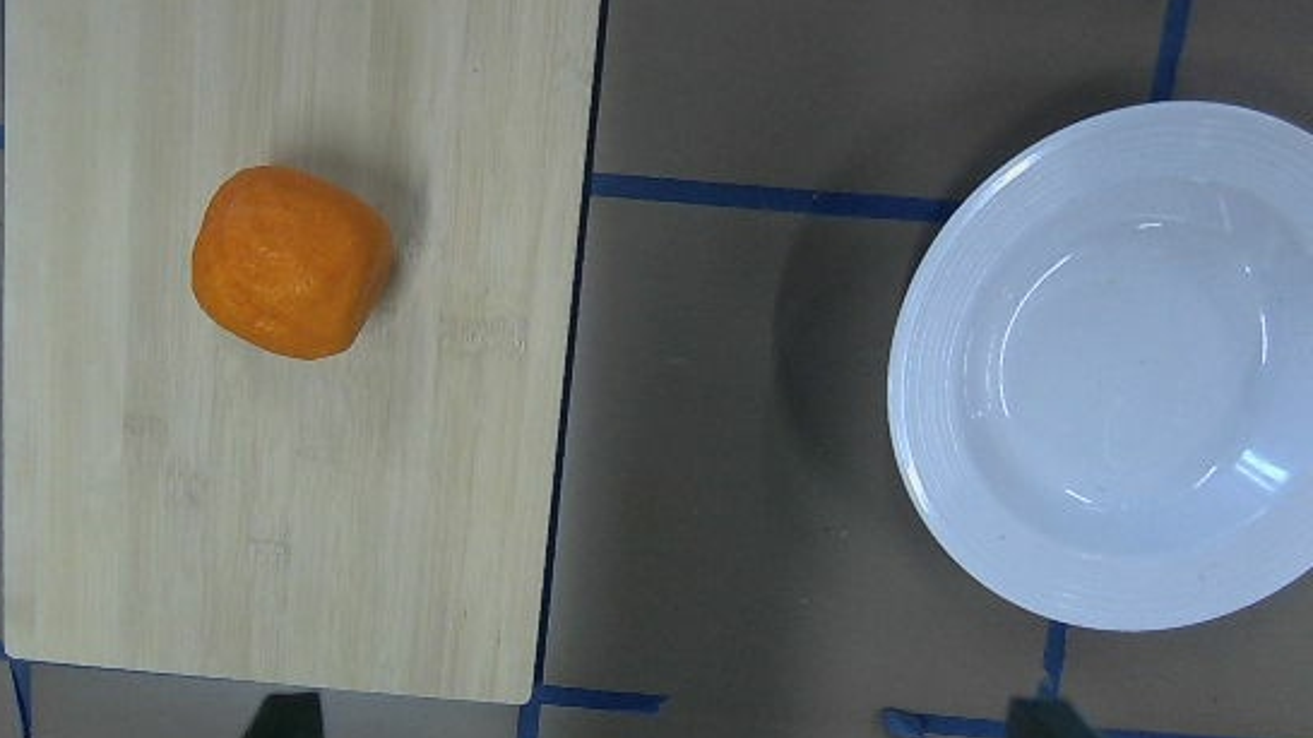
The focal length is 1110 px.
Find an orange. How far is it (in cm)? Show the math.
Position in the image: (289, 260)
Edges: (203, 219), (375, 305)
Size in pixels = √((375 - 203)² + (305 - 219)²) = 192 px
True size ≈ 7.2 cm
Depth = focal length · true size / size in pixels = 1110 · 7.2 / 192 = 41.6 cm
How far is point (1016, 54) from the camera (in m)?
0.465
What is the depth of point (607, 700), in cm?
52.6
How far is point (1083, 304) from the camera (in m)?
0.480
